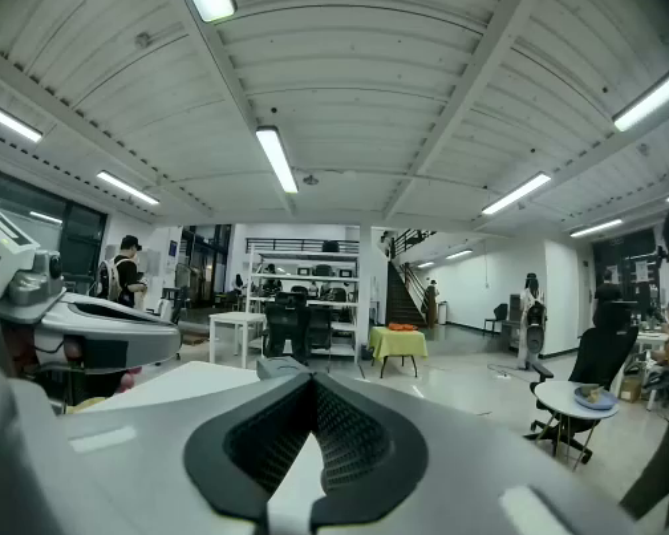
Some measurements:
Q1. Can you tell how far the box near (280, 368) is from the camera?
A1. I'd say 0.66 m.

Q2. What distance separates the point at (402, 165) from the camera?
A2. Looks like 2.57 m.

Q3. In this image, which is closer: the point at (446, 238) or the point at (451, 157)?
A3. The closer one is the point at (451, 157).

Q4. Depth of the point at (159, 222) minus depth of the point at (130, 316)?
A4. Around 3.80 m deeper.

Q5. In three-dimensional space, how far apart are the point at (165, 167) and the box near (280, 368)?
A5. Somewhere around 3.47 m.

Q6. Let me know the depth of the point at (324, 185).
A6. The camera is 3.20 m from the point at (324, 185).

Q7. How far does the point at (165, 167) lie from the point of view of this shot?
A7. 2.29 m, roughly.

